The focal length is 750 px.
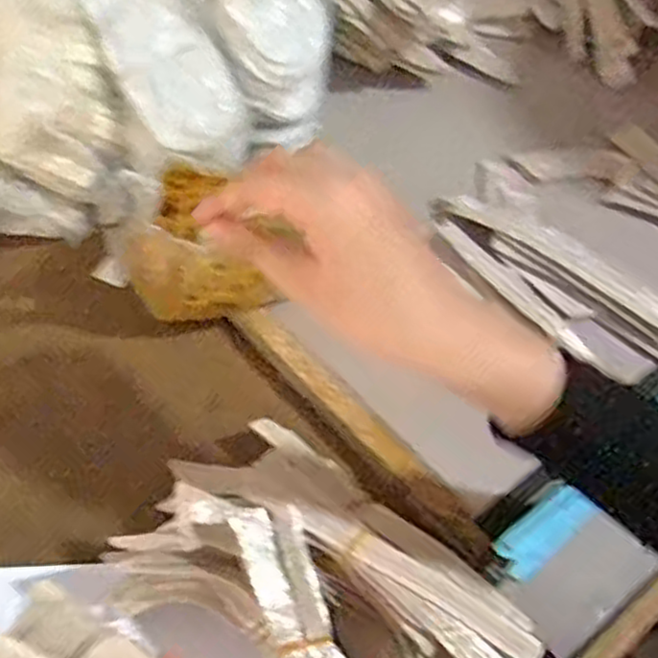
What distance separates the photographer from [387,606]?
399 mm

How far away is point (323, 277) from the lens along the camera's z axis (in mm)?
357

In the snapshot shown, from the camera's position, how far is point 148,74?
541 mm

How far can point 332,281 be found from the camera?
357 mm

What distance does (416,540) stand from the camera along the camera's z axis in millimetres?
445

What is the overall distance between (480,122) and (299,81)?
0.17 meters

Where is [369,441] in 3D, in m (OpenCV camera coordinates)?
(0.025, 0.074, 0.490)

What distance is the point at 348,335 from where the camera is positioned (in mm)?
365

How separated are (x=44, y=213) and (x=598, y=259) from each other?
41.4 centimetres

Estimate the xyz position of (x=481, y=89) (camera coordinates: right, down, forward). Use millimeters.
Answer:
(125, -199, 679)

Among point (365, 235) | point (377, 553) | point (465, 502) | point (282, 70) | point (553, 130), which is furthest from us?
point (553, 130)

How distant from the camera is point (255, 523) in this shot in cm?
38.2

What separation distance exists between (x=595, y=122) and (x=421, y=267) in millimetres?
378

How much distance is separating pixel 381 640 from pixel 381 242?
219 millimetres

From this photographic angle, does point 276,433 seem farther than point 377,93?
No

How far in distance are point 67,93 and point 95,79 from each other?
3.8cm

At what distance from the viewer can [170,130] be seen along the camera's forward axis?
0.54 meters

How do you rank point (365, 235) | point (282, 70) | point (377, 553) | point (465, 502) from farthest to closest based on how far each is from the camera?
point (282, 70)
point (465, 502)
point (377, 553)
point (365, 235)

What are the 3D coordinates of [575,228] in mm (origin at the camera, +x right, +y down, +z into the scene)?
(178, -71, 593)

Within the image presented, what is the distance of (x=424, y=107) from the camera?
662mm

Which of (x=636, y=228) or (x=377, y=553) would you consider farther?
(x=636, y=228)

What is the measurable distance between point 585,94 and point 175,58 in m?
0.35
